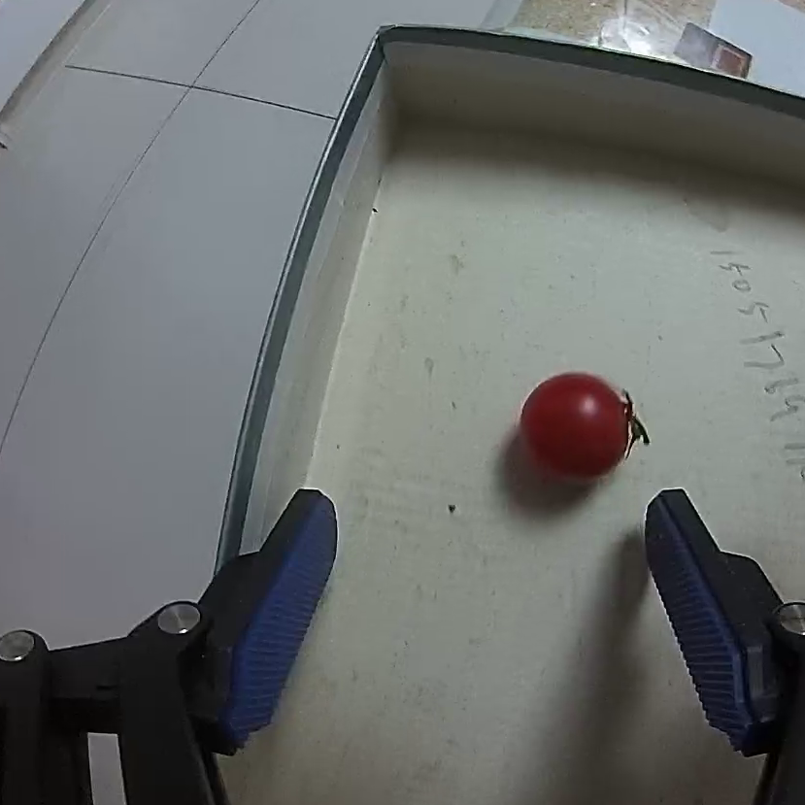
Q: If the tomato near (575, 425) gets towed away from the middle of the image, which side goes last, left or right? Format: JSON
A: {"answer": "left"}
Q: If I pad the canvas so the tomato near (575, 425) ends up centred, which side needs the extra padding, right or left? Format: JSON
A: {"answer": "right"}
